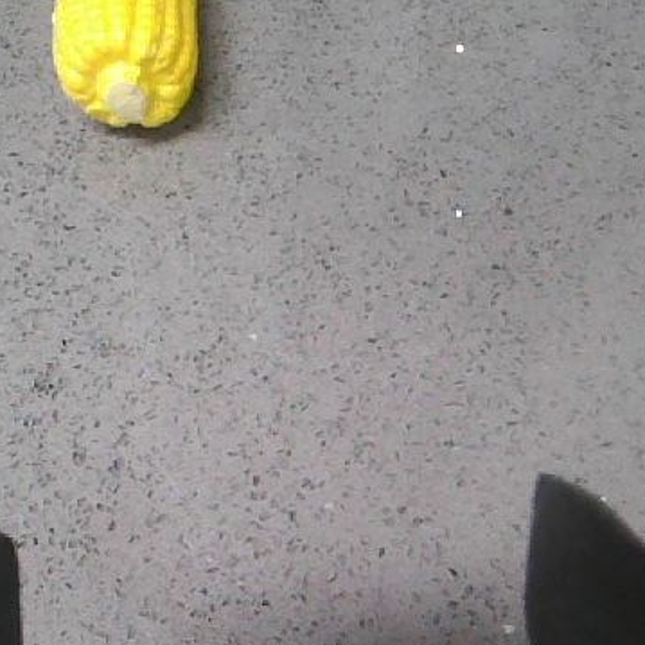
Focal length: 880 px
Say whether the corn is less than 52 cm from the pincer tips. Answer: Yep.
